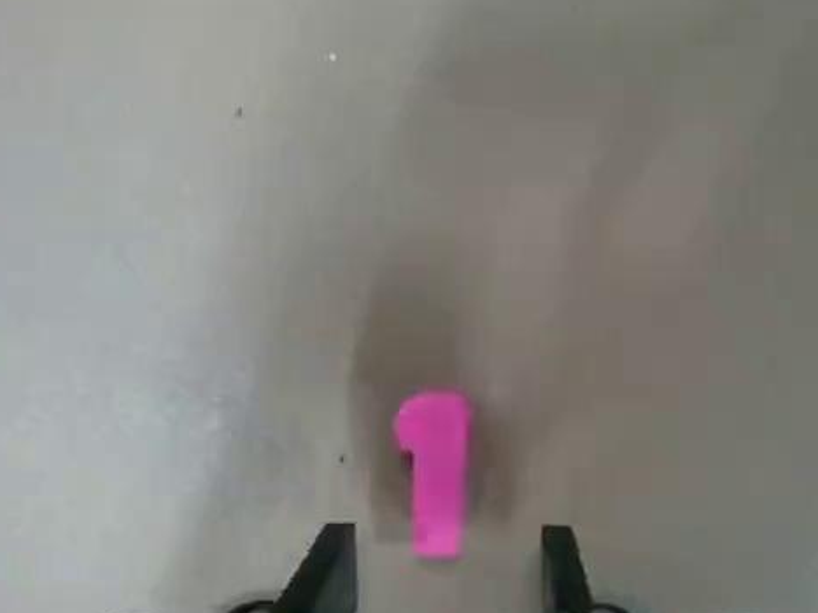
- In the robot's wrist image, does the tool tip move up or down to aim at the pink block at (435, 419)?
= up
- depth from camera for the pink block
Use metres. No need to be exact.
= 0.16
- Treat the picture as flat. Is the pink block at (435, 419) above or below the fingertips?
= above
